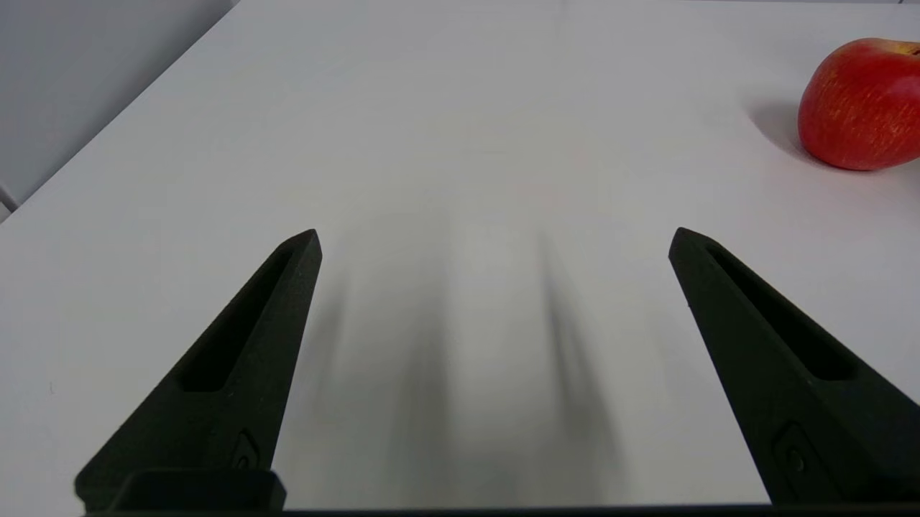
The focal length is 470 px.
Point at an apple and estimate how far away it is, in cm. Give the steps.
Location: (859, 105)
Edge pixels: (858, 39), (858, 170)
Size in the image = 170 - 39 = 131 px
True size ≈ 8.3 cm
Depth = focal length · true size / size in the image = 470 · 8.3 / 131 = 29.8 cm
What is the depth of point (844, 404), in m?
0.069
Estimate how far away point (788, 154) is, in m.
0.324
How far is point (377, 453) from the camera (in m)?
0.175
